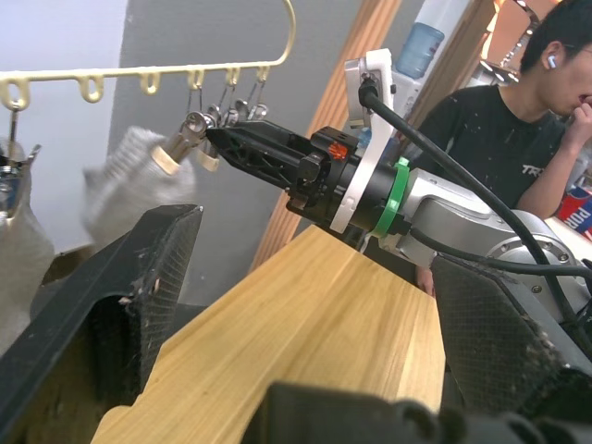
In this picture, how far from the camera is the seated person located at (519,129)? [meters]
The seated person located at (519,129) lies at roughly 0.913 m from the camera.

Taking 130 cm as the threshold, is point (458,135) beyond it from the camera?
no

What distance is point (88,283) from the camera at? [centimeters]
Point (88,283) lies at roughly 6.4 cm from the camera.

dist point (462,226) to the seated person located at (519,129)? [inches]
Straight-line distance, point (462,226) to the seated person located at (519,129): 33.7 in.

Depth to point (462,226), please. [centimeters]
From where the picture was taken, point (462,226) is about 23.2 cm away.

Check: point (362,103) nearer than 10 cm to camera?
no

